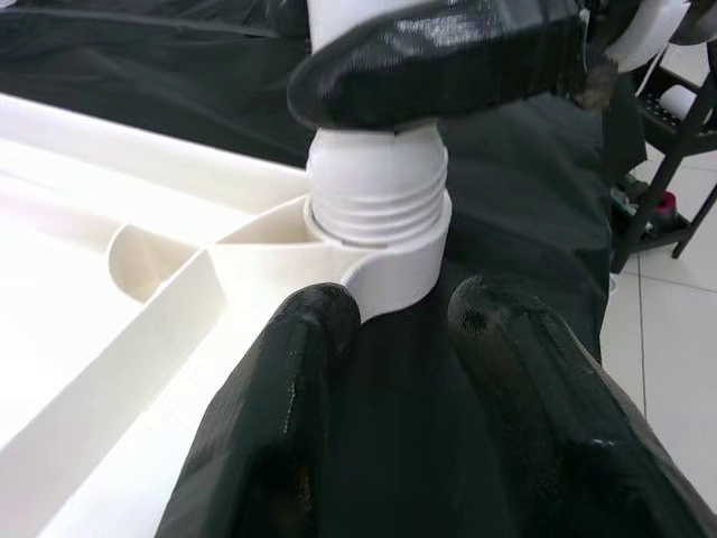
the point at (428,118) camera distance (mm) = 123
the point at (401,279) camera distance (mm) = 169
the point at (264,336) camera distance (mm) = 75
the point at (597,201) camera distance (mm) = 233
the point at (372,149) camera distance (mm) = 135
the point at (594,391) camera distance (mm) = 60
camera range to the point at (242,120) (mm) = 301
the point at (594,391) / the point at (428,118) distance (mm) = 86
